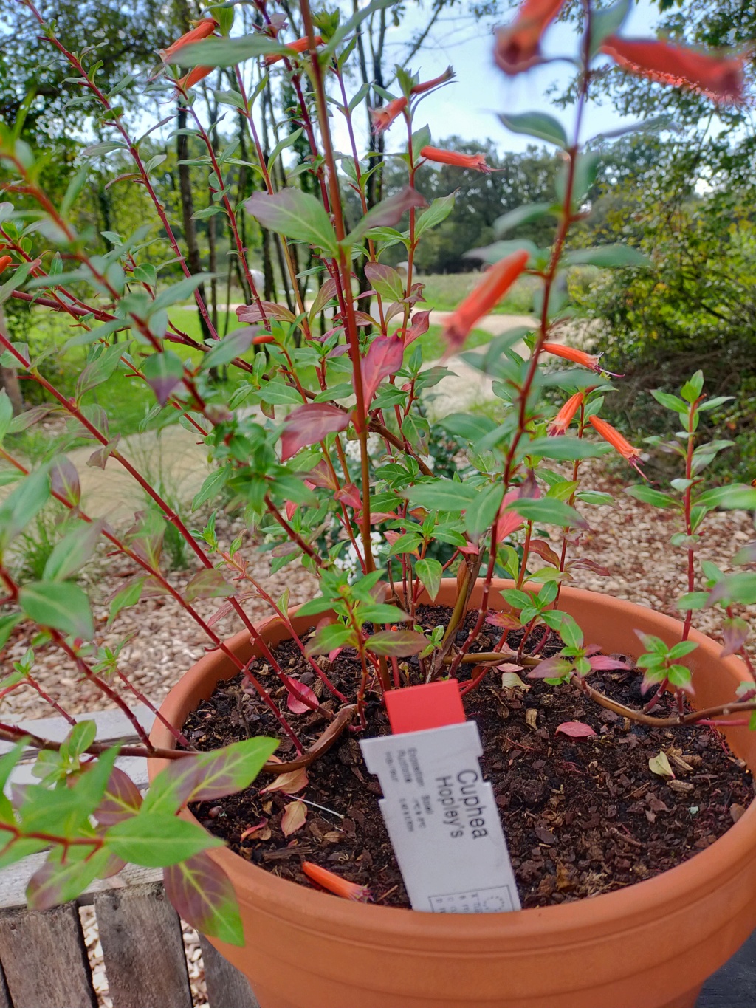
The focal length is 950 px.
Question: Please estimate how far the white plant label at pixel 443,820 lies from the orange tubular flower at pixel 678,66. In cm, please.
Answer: The 3D distance between the white plant label at pixel 443,820 and the orange tubular flower at pixel 678,66 comes to 22.0 cm.

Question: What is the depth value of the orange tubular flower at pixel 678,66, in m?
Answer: In this image, the depth of the orange tubular flower at pixel 678,66 is roughly 0.219 m.

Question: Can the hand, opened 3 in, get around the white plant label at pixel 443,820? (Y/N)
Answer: Y

